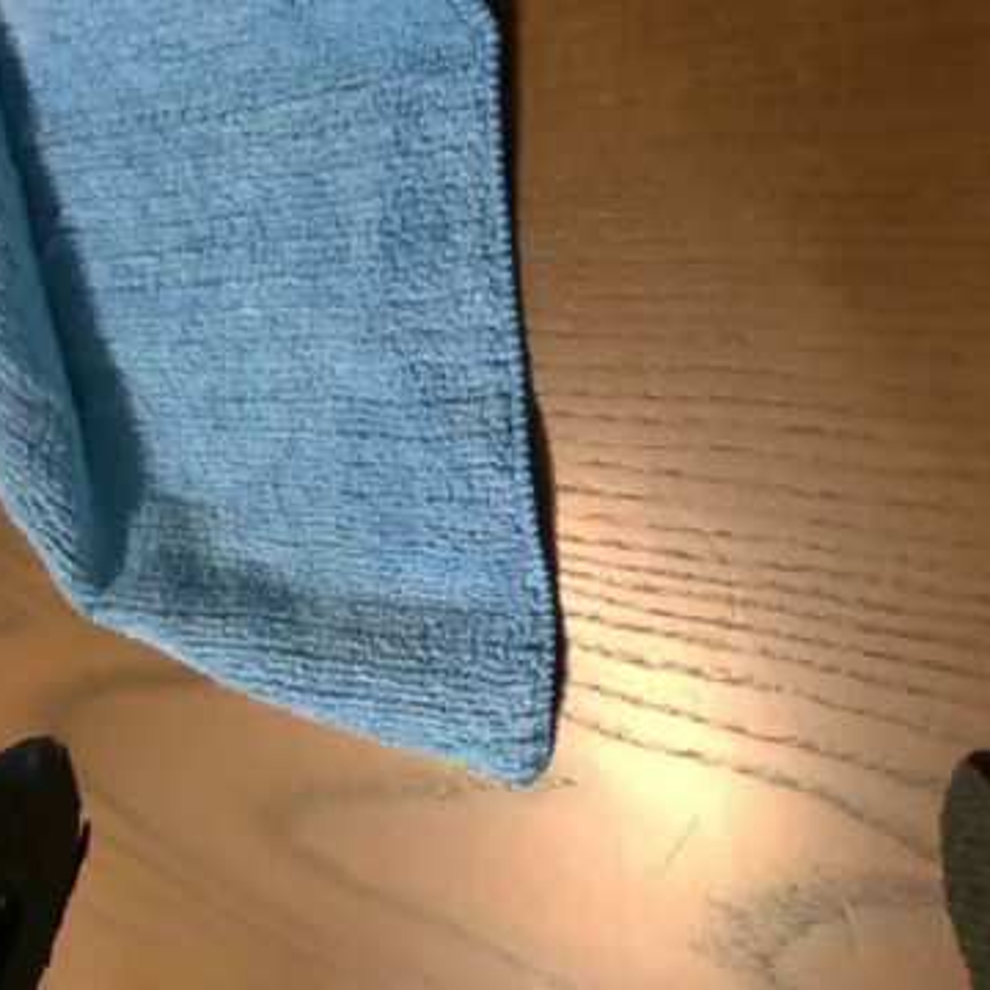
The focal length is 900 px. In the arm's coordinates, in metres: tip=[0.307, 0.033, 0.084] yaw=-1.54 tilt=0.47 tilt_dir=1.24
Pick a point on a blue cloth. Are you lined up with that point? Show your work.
Blue cloth: pixel (155, 196)
Going straight down, the gripper lands at: (710, 550)
Error right in the picture ≈ -0.143 m
Error up in the picture ≈ 0.070 m
Picture right, in the arm's axes = (cos(yaw), sin(yaw)) = (cos(-1.54), sin(-1.54)) = (0.031, -1.000)
Picture up, in the arm's axes = (-sin(yaw), cos(yaw)) = (1.000, 0.031)
Move = error right × picture right + error up × picture up = -0.143 × (0.031, -1.000) + 0.070 × (1.000, 0.031) = (0.066, 0.145) m
New position = tip + move = (0.307, 0.033) + (0.066, 0.145) = (0.373, 0.178) m
Distance to move = √(0.066² + 0.145²) = 0.159 m
Lined up (within 0.02 m)? 0.159 ≥ 0.02, so no
